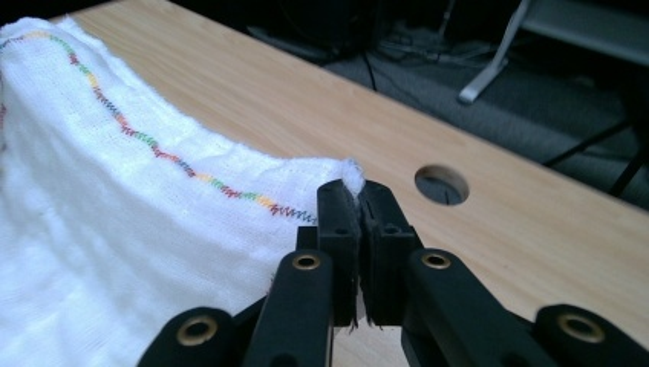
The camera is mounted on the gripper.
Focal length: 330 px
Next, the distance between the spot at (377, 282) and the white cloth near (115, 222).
approximately 16.5 centimeters
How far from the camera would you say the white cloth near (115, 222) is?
approximately 18.2 centimeters
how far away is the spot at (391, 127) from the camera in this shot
approximately 35.1 centimeters
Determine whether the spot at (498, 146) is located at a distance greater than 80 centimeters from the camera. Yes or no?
yes
